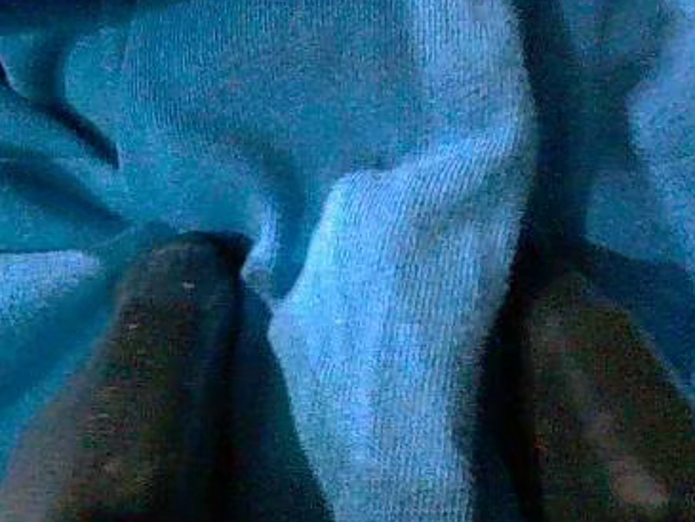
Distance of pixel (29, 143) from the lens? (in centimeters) Approximately 9.7 centimeters.
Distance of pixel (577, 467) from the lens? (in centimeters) Approximately 6.7 centimeters.
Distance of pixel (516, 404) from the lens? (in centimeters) Approximately 8.0 centimeters.
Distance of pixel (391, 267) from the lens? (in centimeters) Approximately 7.6 centimeters.
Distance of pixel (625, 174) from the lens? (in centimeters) Approximately 9.4 centimeters.
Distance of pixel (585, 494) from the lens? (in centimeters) Approximately 6.6 centimeters.
